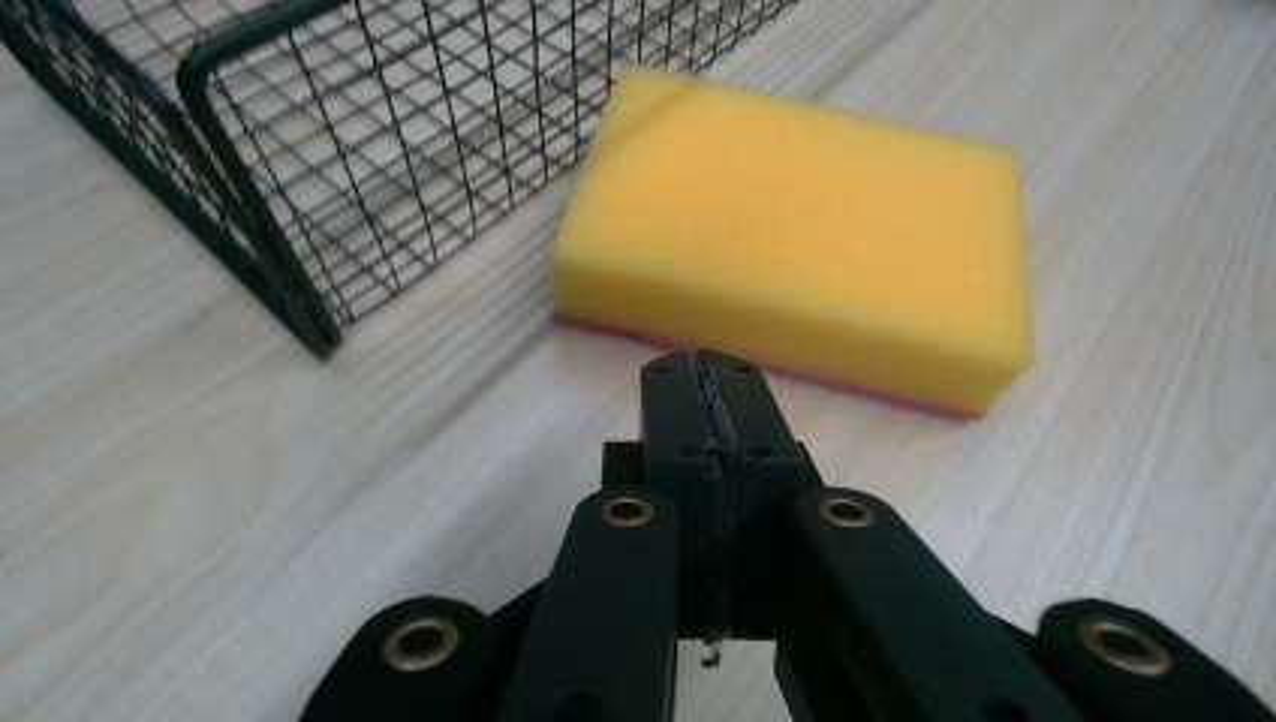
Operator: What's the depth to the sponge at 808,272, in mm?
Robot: 148
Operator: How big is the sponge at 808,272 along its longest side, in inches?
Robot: 4.2
